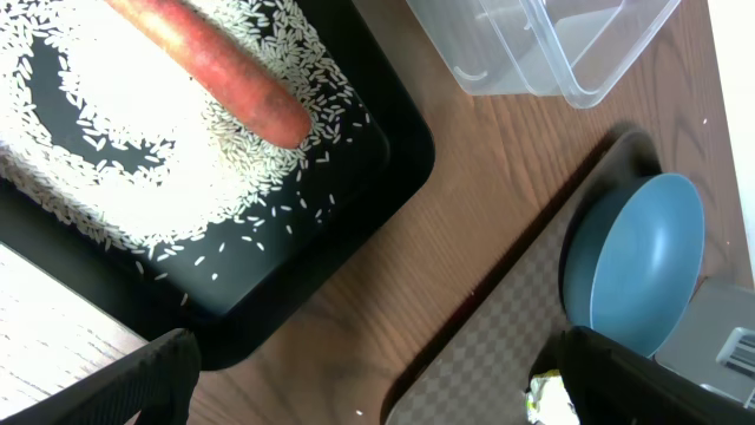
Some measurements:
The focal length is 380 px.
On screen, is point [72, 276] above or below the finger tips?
Above.
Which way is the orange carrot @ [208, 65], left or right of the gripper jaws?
Left.
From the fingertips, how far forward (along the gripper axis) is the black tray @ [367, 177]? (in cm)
17.4 cm.
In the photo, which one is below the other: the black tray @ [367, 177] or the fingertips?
The fingertips.
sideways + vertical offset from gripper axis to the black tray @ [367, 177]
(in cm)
0.8 cm to the left and 2.1 cm down.
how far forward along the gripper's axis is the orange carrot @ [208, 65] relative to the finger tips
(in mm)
124 mm.
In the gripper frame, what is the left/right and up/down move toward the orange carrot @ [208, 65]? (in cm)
8.2 cm to the left and 5.6 cm up.
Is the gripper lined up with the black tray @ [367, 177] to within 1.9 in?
Yes.
